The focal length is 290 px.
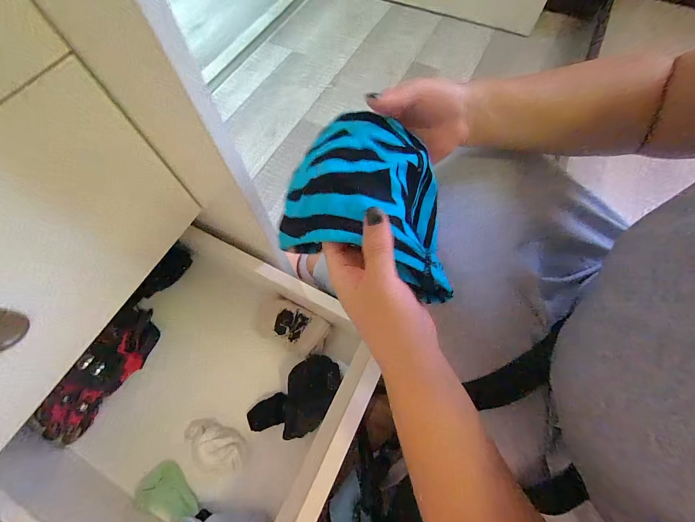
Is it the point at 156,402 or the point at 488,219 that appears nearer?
the point at 488,219

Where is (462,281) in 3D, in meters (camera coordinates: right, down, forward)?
(0.121, 0.022, 0.309)

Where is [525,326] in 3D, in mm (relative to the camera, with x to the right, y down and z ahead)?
(177, 65, 292)

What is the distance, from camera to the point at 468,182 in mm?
302

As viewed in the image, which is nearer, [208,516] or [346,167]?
[346,167]

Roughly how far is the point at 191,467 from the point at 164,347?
19.5 cm

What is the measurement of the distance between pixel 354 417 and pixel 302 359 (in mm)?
162

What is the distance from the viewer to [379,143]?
0.762 feet

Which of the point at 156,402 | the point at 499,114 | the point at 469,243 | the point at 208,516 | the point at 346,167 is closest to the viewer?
the point at 346,167

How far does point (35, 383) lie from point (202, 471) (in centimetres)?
23.8

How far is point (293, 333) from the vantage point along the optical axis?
17.66 inches

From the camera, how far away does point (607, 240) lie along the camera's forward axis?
0.33 metres

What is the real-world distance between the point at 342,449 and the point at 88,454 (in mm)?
391

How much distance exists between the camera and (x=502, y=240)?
12.29 inches

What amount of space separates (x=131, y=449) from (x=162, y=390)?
0.08 m

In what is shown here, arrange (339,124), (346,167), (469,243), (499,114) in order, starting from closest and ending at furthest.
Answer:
(346,167)
(339,124)
(499,114)
(469,243)

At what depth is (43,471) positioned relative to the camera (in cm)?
39.0

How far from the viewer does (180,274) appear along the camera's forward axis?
53.6 centimetres

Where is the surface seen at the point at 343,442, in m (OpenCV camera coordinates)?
(-0.004, 0.187, 0.302)

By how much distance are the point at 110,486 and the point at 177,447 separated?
0.274 feet

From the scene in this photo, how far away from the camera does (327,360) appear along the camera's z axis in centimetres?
45.3

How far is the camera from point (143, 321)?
48.4cm
